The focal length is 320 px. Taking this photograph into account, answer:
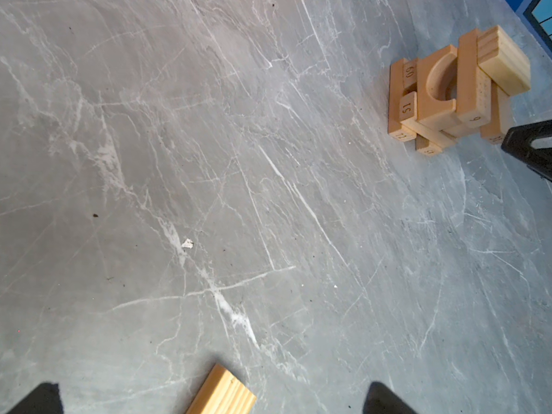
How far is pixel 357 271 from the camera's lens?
0.295m

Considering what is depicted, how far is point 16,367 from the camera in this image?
0.130 m

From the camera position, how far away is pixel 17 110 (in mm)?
145

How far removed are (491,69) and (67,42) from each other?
1.077ft

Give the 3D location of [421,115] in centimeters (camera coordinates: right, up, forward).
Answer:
(12.8, 7.8, 32.8)

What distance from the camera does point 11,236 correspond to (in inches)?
5.34

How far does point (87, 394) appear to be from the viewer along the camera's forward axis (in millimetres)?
148

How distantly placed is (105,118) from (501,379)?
50.4cm

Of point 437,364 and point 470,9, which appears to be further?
point 470,9

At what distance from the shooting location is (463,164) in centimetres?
44.3

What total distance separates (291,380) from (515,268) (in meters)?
0.398

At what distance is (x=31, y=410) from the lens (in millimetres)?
67

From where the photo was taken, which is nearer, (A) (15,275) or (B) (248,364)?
(A) (15,275)

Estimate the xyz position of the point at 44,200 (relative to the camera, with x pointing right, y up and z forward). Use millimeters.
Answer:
(-123, 4, 147)

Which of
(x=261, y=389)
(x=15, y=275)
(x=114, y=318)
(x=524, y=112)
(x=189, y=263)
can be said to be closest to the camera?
(x=15, y=275)

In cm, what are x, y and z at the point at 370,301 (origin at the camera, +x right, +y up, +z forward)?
(8.0, -7.9, 30.1)

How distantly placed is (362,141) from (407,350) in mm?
189

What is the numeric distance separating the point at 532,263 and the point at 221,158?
51.6 centimetres

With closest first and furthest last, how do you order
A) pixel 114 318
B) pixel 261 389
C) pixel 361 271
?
pixel 114 318
pixel 261 389
pixel 361 271

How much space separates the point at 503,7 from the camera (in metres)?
0.600

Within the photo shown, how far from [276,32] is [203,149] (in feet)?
0.407

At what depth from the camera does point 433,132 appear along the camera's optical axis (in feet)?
1.160

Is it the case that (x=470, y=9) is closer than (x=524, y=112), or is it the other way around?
(x=470, y=9)
